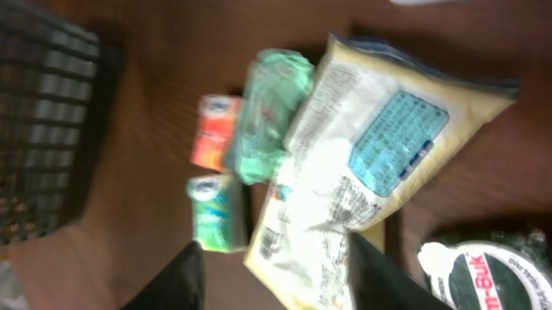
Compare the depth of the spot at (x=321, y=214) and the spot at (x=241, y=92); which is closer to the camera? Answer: the spot at (x=321, y=214)
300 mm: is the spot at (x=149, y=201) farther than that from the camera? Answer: yep
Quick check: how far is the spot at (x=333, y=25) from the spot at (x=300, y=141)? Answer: 110 mm
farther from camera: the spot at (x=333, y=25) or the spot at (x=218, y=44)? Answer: the spot at (x=218, y=44)
